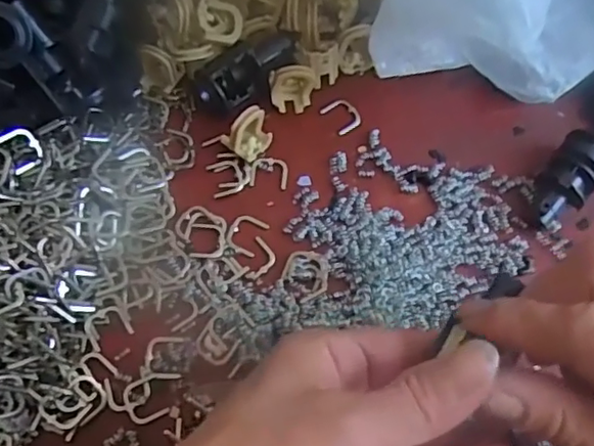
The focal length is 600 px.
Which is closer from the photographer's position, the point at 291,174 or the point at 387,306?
the point at 387,306

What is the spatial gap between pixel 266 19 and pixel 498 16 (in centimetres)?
13.7

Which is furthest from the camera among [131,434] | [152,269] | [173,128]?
[173,128]

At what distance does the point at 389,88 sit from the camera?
327 millimetres

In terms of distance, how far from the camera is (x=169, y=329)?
0.28 m

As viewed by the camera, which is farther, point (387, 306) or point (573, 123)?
point (573, 123)

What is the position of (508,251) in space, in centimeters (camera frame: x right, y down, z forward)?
(10.3, 1.4, 29.2)

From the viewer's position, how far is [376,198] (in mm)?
303

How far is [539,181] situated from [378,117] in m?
0.09

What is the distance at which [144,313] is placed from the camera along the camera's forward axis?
0.28 m

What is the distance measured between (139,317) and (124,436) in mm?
52

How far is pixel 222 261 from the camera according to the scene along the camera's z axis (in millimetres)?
288

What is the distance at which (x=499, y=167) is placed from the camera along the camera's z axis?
31.3 cm

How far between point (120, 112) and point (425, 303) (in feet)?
0.59

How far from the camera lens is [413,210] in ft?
0.99

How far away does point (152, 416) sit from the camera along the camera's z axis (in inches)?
10.38

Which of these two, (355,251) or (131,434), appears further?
(355,251)

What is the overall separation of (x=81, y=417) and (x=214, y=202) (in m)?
0.12

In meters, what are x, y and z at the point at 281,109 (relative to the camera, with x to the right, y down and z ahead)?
(-0.008, -0.060, 0.320)

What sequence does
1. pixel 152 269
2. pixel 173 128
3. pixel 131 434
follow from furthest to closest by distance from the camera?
1. pixel 173 128
2. pixel 152 269
3. pixel 131 434

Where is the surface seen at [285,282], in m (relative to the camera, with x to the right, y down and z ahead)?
(-0.005, 0.028, 0.284)

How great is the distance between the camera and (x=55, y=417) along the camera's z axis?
0.839ft

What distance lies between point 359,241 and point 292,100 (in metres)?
0.09
